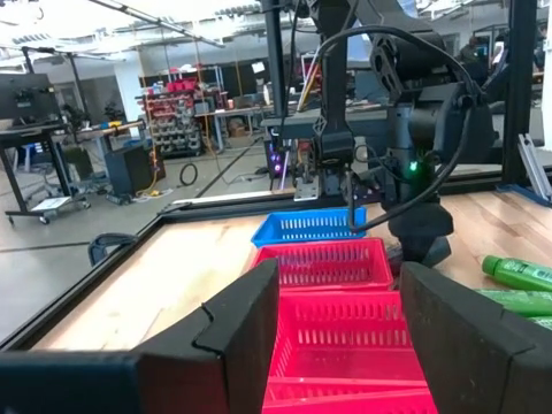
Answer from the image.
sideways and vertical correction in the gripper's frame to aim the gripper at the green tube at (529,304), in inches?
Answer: right by 8.8, then down by 6.7
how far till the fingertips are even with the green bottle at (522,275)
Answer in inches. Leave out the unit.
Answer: 11.5
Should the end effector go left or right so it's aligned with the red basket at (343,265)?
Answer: right
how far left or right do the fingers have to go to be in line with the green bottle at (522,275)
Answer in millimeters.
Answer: right by 246
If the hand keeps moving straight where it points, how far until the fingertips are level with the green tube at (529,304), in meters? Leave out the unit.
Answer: 0.238
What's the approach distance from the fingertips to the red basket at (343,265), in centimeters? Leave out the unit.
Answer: 35.1
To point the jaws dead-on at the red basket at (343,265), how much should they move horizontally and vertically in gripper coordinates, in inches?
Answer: right by 1.5, then down by 7.3
